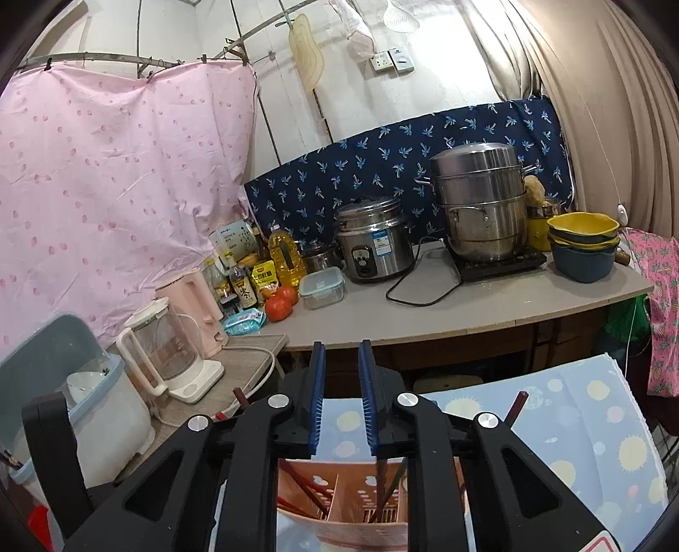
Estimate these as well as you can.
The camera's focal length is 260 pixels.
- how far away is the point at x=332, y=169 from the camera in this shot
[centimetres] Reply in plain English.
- Its depth is about 102.8 centimeters.
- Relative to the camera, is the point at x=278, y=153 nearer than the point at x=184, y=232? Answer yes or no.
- no
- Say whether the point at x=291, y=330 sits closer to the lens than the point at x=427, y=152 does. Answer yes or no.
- yes
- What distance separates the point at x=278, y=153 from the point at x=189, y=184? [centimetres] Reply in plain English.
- The distance is about 48.0 centimeters.
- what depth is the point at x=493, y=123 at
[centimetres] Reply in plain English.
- About 75.6 centimeters from the camera.
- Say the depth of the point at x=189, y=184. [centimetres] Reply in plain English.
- 87.3 centimeters, roughly.
